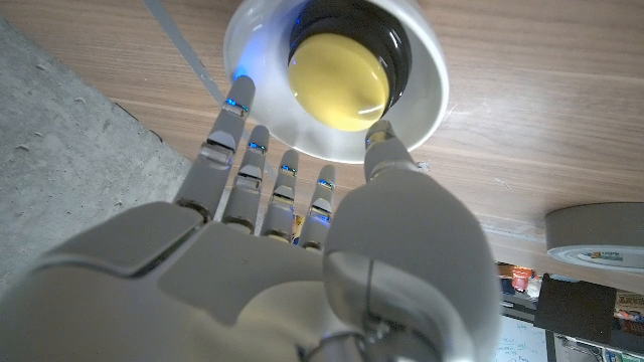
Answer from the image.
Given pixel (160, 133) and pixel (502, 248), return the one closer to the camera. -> Pixel (160, 133)
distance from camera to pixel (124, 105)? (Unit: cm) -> 36.3 cm
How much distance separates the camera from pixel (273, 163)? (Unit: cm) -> 42.5 cm
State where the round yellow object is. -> The round yellow object is inside the white bowl.
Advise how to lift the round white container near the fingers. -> Grip it gently and keep it level.
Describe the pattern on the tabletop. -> The tabletop has a light brown wood-grain pattern with fine streaks.
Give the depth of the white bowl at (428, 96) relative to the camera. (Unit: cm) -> 14.0 cm
